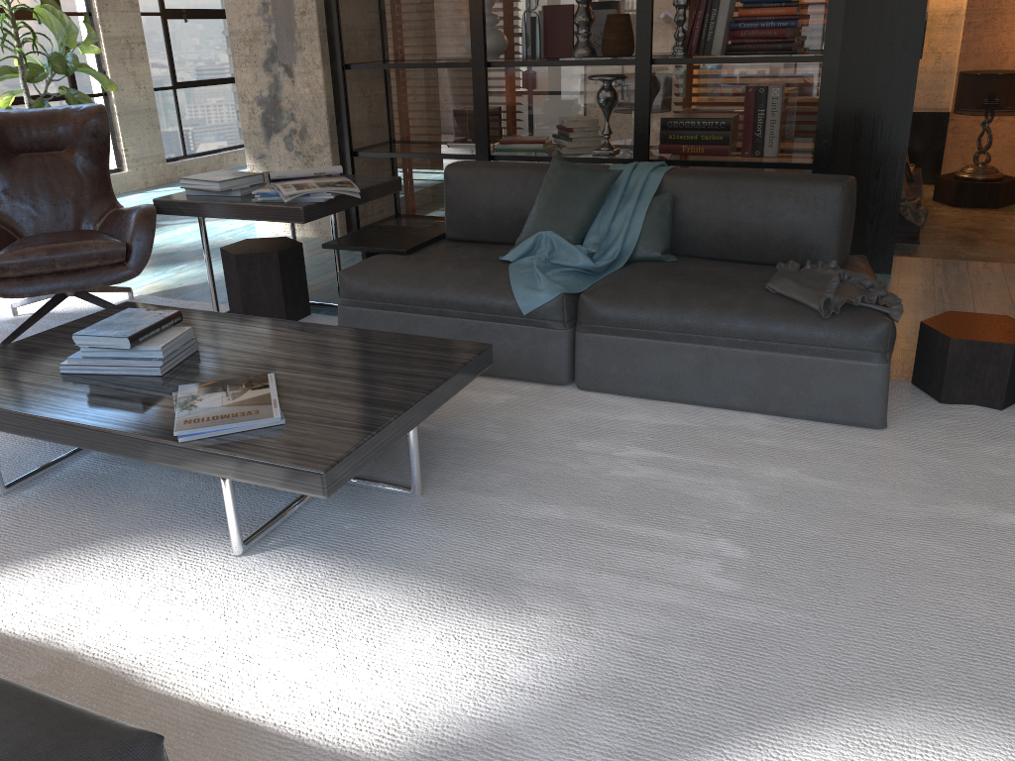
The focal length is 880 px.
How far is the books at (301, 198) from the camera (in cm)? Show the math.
Edges: (252, 200), (335, 195)
Physical span ≈ 35.8 cm
Apparent span = √((335 - 252)² + (200 - 195)²) = 83 px
Depth = focal length · physical span / apparent span = 880 · 35.8 / 83 = 379.6 cm
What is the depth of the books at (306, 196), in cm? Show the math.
Edges: (256, 201), (334, 196)
Physical span ≈ 33.6 cm
Apparent span = √((334 - 256)² + (201 - 196)²) = 78 px
Depth = focal length · physical span / apparent span = 880 · 33.6 / 78 = 379.1 cm
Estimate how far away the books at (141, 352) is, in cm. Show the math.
Edges: (73, 339), (198, 343)
Physical span ≈ 37.7 cm
Apparent span = √((198 - 73)² + (343 - 339)²) = 125 px
Depth = focal length · physical span / apparent span = 880 · 37.7 / 125 = 265.4 cm
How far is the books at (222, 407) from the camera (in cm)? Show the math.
Edges: (174, 414), (278, 395)
Physical span ≈ 27.3 cm
Apparent span = √((278 - 174)² + (414 - 395)²) = 106 px
Depth = focal length · physical span / apparent span = 880 · 27.3 / 106 = 226.6 cm
